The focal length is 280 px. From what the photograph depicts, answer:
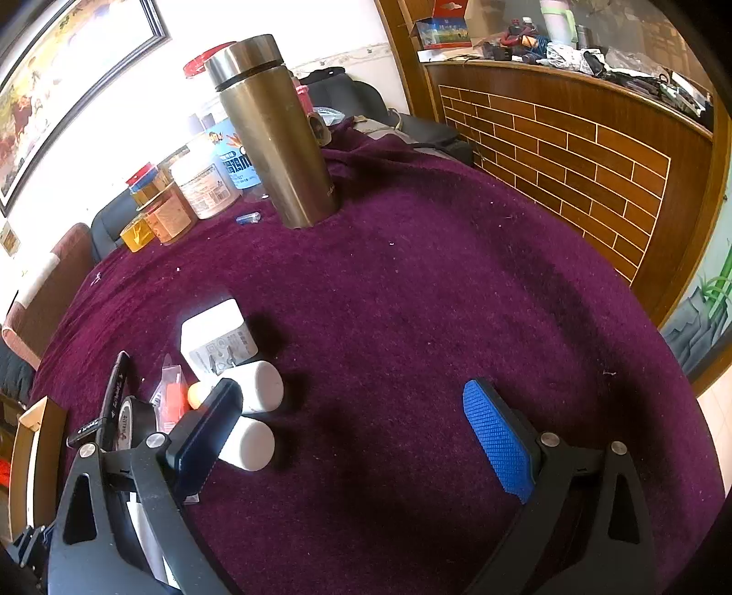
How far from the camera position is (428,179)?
227 millimetres

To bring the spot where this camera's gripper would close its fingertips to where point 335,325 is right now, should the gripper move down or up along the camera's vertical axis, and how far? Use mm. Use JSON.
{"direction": "up", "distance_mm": 21}

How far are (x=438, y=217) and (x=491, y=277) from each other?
7.6 cm

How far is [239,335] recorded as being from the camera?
155 millimetres

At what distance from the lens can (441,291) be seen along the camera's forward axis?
0.17 metres

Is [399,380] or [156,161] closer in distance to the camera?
[399,380]

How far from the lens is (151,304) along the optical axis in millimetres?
275

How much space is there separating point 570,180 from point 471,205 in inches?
25.35

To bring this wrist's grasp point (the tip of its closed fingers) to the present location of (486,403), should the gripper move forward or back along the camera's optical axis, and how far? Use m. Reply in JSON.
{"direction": "back", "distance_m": 0.041}

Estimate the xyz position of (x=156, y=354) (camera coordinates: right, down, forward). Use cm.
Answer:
(-18.0, 4.9, 21.2)

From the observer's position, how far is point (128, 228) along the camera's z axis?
431 millimetres

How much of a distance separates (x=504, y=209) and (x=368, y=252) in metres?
0.11

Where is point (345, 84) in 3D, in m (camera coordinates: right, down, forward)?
(-0.032, -1.099, 1.125)

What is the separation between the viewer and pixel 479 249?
177 mm

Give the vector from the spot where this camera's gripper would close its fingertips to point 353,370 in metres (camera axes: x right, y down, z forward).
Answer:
(0.000, 0.001, 0.021)

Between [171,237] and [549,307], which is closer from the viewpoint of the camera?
[549,307]

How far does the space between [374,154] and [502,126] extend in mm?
705

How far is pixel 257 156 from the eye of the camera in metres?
0.22

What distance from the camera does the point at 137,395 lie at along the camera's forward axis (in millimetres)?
185

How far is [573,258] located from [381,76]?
1717 millimetres

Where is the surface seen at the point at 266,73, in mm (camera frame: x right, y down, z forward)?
(-67, -181, 163)

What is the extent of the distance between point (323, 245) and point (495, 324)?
0.15 meters

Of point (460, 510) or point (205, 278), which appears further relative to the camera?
point (205, 278)

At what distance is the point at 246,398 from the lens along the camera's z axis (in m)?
0.13

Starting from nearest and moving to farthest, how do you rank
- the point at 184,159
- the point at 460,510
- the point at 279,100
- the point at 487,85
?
the point at 460,510 < the point at 279,100 < the point at 184,159 < the point at 487,85

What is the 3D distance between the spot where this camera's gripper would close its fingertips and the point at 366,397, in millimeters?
16

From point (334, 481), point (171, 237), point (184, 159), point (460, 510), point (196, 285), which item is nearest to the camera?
point (460, 510)
